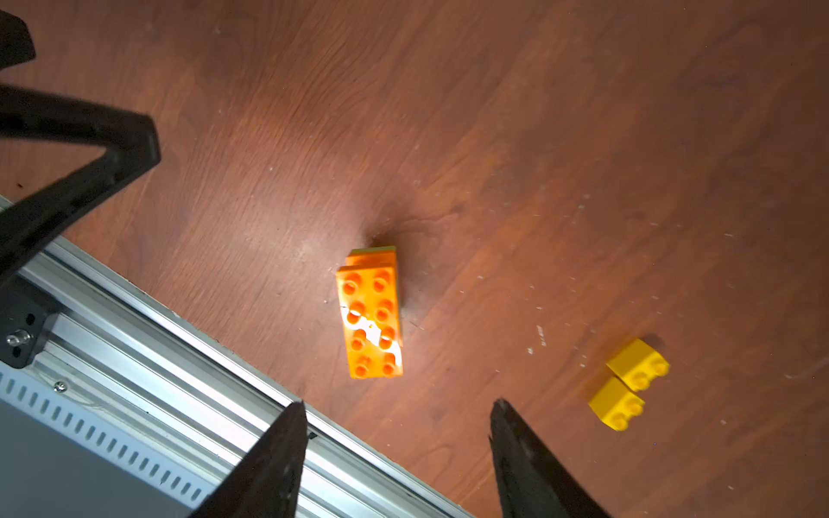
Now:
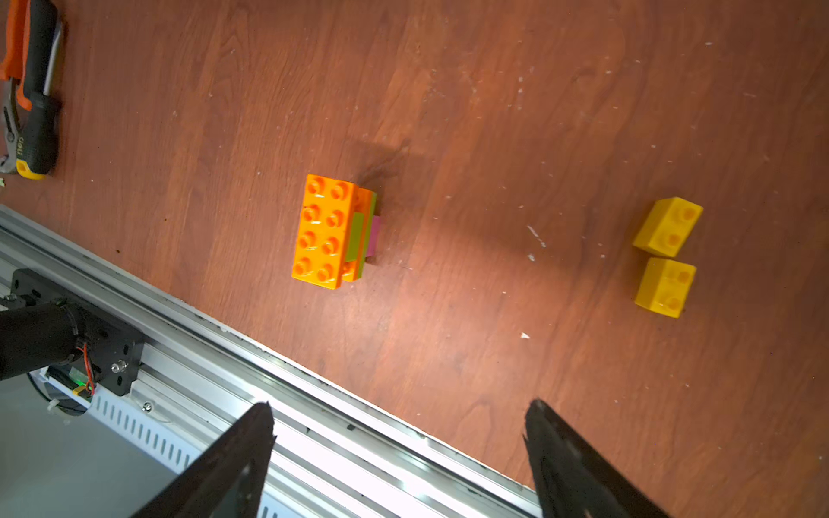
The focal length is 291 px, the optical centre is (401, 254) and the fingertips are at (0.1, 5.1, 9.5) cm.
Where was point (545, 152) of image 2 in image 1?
[577, 270]
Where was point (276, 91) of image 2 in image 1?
[322, 75]
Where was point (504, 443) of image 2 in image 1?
[453, 476]
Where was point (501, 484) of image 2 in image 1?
[440, 500]
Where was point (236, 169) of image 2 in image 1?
[239, 152]
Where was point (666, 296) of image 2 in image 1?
[617, 417]
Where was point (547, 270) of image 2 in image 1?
[538, 363]
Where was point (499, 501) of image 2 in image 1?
[435, 508]
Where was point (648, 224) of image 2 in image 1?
[624, 354]
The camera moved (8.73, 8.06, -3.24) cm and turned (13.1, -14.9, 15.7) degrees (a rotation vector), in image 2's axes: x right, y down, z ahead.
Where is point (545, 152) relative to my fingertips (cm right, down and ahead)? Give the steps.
In image 1: (577, 270)
Lens distortion: small
Corrected for the turn = (577, 270) rotated by (-13.1, 14.9, -15.7) degrees = (716, 276)
Disparity in x = 716 - 545 = 171 px
Pixels from centre = 716 - 401 = 315 px
Depth = (focal length * move right - pixels from centre * move ahead) / disparity = (291 * 8.73 - 315 * (-3.24)) / 171 = (2540.43 - (-1020.6)) / 171 = 3561.03 / 171 = 20.8 cm
Right of the camera ~ 10.3 cm
Down from the camera ~ -6.8 cm
From the fingertips = (right, down, depth) - fingertips = (10.3, -6.8, 20.8) - (0.1, 5.1, 9.5) = (10.2, -11.9, 11.3) cm
Between the fingers? no
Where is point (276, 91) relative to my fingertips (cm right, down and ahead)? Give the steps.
In image 1: (322, 75)
Lens distortion: small
Corrected for the turn = (322, 75) rotated by (-13.1, 14.9, -15.7) degrees = (372, 176)
Disparity in x = 372 - 276 = 96 px
Pixels from centre = 372 - 401 = -29 px
Depth = (focal length * move right - pixels from centre * move ahead) / disparity = (291 * 8.73 - (-29) * (-3.24)) / 96 = (2540.43 - 93.96) / 96 = 2446.47 / 96 = 25.5 cm
Right of the camera ~ -10.9 cm
Down from the camera ~ -13.3 cm
From the fingertips = (right, down, depth) - fingertips = (-10.9, -13.3, 25.5) - (0.1, 5.1, 9.5) = (-11.0, -18.4, 16.0) cm
Between the fingers? no
